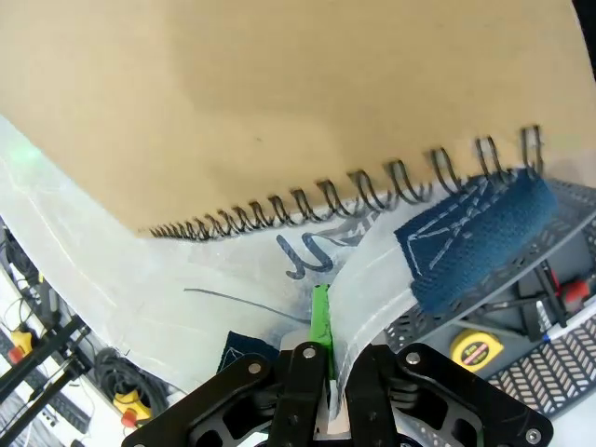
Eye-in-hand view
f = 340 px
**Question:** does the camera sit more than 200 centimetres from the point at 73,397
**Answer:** no

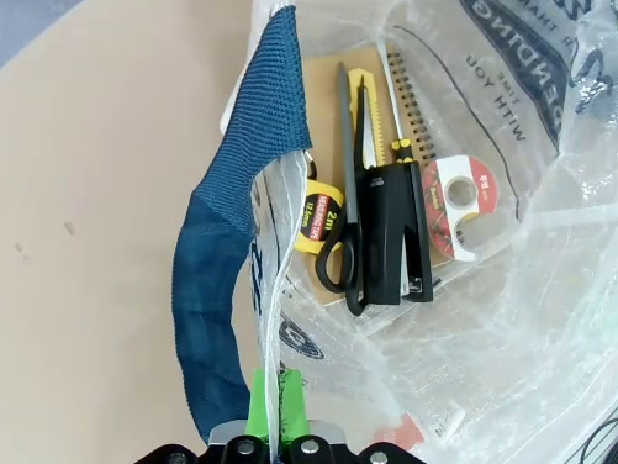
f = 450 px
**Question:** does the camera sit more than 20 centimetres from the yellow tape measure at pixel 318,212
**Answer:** yes

